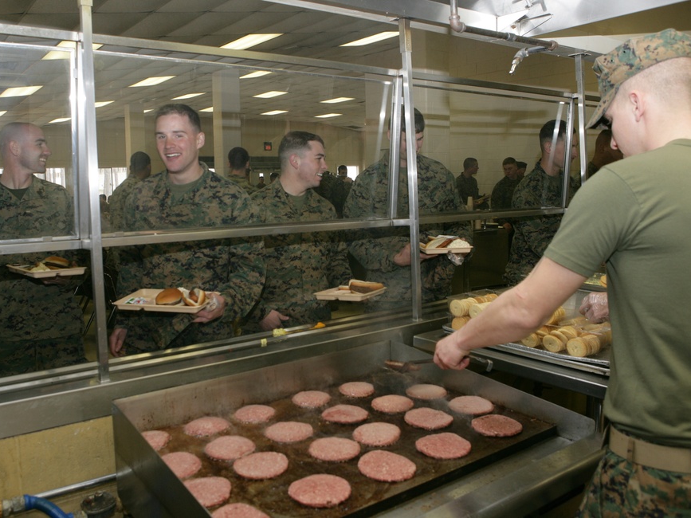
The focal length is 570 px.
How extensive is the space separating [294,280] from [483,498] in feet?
5.76

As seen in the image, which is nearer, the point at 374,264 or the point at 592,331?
the point at 592,331

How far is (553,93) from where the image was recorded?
2978 mm

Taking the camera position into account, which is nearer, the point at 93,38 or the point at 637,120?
the point at 637,120

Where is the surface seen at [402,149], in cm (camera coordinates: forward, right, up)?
(239, 24, 46)

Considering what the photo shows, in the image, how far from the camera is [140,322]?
248cm

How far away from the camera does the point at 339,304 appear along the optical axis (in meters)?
4.46

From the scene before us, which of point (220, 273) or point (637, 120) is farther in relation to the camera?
point (220, 273)

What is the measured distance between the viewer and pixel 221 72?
1932 mm

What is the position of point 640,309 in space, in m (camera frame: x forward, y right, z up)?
(1.09, 0.56, -0.10)

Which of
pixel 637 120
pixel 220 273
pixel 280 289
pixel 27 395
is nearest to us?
pixel 637 120

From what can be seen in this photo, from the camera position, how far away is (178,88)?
189cm

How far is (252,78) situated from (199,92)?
19 cm

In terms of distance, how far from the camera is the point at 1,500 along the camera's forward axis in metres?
1.32

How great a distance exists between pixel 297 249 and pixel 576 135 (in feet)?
5.82

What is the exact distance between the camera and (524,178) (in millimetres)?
3276

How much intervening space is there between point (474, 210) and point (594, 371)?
1.27 meters

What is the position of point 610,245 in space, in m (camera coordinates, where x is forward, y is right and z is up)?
(1.06, 0.49, 0.02)

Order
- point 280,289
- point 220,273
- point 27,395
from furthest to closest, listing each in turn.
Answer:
point 280,289
point 220,273
point 27,395

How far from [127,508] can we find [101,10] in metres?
5.14

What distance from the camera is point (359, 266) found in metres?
3.13

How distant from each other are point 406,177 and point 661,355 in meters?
1.70

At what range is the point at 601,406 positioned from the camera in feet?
5.54
